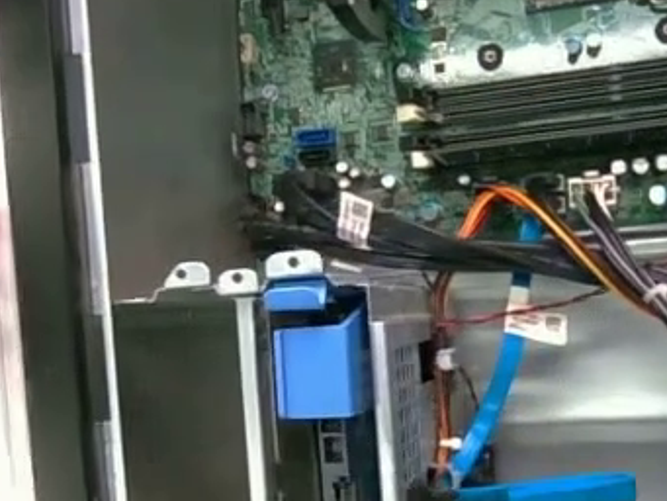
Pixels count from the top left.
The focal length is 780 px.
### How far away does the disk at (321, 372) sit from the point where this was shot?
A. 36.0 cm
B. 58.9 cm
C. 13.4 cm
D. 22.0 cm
D. 22.0 cm

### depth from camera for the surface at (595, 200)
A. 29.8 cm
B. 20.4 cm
A. 29.8 cm

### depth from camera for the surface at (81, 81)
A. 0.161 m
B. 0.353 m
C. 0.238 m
C. 0.238 m

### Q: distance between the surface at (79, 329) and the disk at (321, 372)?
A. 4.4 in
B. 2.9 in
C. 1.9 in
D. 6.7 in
B. 2.9 in

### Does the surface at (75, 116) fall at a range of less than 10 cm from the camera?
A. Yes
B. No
B. No

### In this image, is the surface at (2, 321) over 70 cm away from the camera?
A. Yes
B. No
B. No

